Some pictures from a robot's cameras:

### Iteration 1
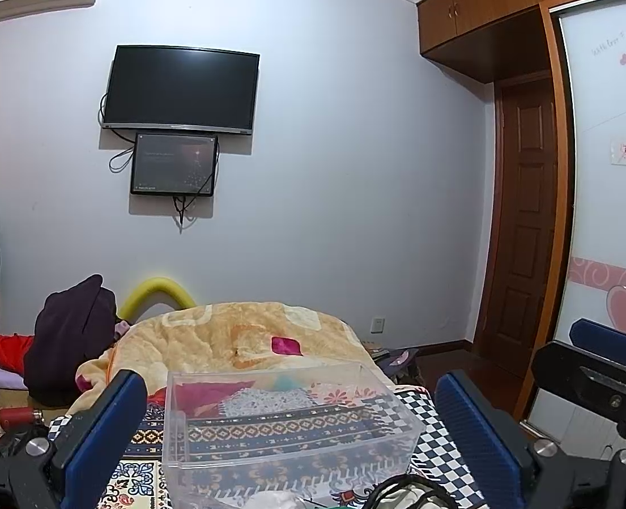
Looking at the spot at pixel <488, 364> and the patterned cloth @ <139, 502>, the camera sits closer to the patterned cloth @ <139, 502>.
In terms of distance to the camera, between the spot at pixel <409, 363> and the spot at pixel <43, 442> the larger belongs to the spot at pixel <409, 363>.

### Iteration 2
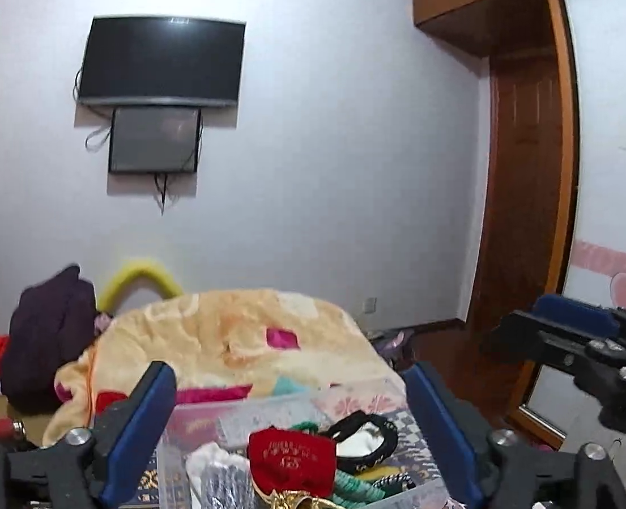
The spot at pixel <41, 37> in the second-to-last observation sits 1.1 metres from the camera.
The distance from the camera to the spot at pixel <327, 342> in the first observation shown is 1.0 metres.
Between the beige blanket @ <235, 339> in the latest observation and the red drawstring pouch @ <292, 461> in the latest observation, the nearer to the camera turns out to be the red drawstring pouch.
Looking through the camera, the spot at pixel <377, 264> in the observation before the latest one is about 2.1 metres away.
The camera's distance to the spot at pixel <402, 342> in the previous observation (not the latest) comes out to 2.2 metres.
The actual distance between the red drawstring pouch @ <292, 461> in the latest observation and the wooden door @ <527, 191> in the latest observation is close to 2.3 metres.
